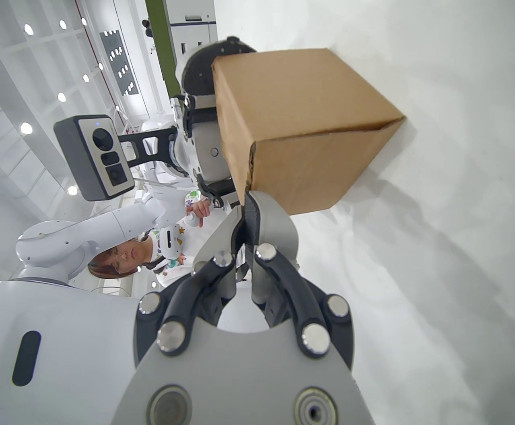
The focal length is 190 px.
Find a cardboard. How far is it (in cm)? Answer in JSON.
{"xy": [303, 124], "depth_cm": 8.7}
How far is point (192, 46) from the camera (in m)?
1.246
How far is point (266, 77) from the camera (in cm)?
10.6
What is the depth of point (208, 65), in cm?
12.0
